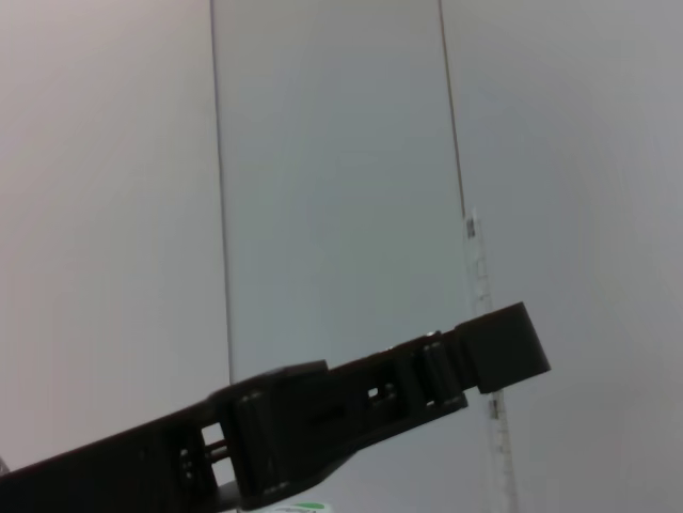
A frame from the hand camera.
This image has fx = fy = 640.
(1) What's the depth to the thin vertical strip at (x=479, y=289), in millimetres? A rough figure will do. Write "absent" for anything that's not in the picture.
Solution: 540 mm.
(2) Determine whether pixel (x=639, y=207) is located at a distance greater than 920 mm from the camera. Reply YES or NO.
Solution: NO.
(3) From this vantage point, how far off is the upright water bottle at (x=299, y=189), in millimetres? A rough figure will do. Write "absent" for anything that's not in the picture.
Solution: absent
(4) Depth estimate for pixel (x=553, y=57), please. I need it in millimetres. A rough figure will do.
Solution: 496 mm.
